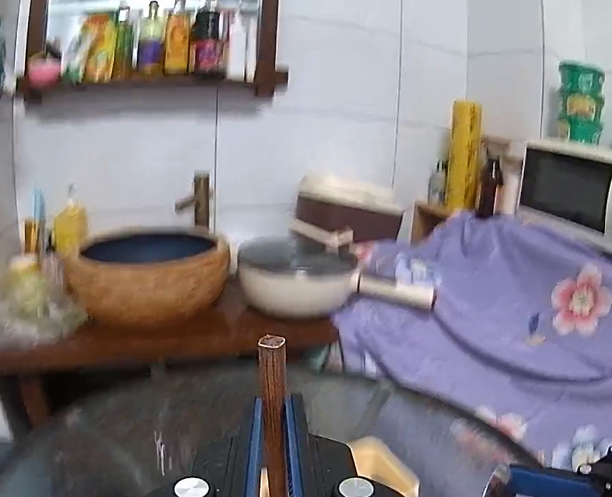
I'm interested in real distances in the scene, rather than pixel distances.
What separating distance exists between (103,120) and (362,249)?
0.794m

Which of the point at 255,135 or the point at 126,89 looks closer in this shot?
the point at 126,89

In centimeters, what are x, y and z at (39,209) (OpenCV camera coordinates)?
(-73.2, -12.6, 102.1)

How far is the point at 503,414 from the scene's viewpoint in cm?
78.1

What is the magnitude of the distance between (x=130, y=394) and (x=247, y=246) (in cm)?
47.7

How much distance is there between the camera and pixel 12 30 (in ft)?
2.779

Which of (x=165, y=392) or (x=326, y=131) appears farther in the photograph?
(x=326, y=131)

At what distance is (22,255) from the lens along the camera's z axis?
3.185 ft

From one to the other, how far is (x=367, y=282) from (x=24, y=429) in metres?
0.924

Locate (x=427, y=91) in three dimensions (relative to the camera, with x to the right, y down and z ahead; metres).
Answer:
(0.426, -0.553, 1.383)

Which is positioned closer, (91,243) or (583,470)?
(583,470)

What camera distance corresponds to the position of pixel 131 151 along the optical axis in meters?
1.108

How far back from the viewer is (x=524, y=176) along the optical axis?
43.91 inches

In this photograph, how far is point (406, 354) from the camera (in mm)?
903

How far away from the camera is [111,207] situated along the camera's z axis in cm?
112.4

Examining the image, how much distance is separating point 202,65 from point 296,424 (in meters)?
1.074

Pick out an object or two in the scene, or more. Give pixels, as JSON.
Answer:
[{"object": "glass table", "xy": [110, 455]}, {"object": "brown chopstick", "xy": [274, 455]}]

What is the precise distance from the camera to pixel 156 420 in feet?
1.867
